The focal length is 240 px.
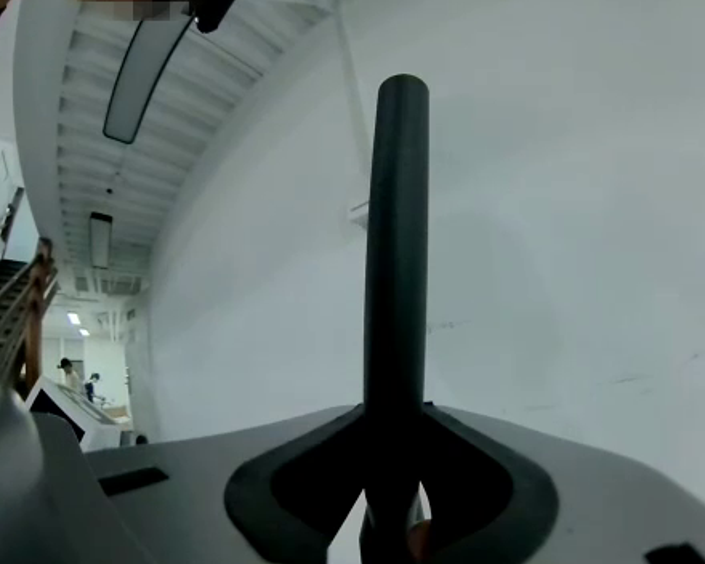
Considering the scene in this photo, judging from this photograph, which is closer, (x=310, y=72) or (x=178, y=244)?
(x=310, y=72)

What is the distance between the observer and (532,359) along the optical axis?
266 millimetres

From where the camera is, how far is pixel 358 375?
0.456 m

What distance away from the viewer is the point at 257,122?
0.989 metres

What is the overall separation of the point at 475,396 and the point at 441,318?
133 millimetres

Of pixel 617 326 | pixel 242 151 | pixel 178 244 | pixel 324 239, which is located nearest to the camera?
pixel 617 326

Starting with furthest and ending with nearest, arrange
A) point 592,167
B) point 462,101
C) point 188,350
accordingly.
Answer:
point 188,350
point 462,101
point 592,167

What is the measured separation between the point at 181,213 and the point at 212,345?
1.266 m

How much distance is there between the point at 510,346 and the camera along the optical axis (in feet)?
0.948

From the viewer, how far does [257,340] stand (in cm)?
70.8

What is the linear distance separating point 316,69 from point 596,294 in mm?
1086

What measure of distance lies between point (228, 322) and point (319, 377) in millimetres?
503

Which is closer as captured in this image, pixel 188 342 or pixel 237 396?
pixel 237 396

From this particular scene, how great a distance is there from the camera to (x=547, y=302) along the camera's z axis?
26.2 centimetres

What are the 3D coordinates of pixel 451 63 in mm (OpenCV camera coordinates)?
(197, -493, 396)

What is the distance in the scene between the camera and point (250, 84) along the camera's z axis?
1.200 meters

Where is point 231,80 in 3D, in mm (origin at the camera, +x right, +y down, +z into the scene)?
(-766, -1167, 1151)

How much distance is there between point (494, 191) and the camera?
0.325 m

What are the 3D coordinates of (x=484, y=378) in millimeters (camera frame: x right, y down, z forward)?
(190, 145, 306)

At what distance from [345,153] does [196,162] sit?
178.5 cm

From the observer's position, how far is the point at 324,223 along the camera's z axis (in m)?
0.568

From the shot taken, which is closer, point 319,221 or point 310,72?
point 319,221

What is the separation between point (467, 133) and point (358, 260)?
0.321 meters
